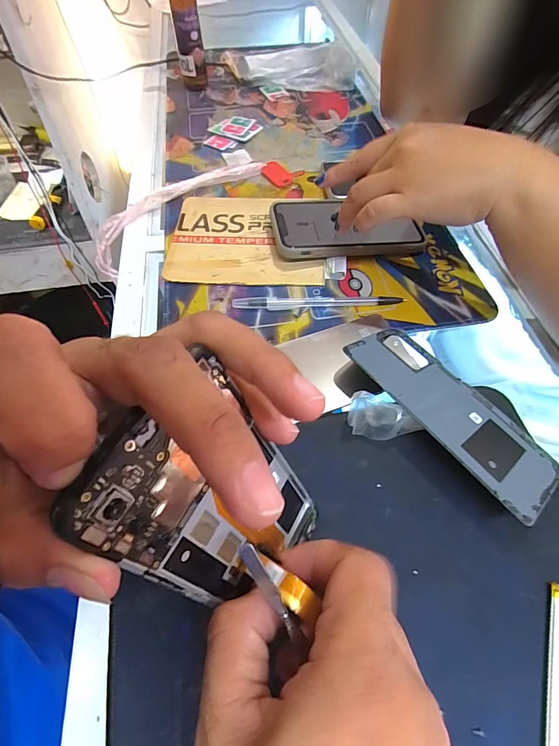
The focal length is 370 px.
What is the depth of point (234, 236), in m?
0.387
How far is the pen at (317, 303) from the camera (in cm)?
33.5
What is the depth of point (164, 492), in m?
0.161
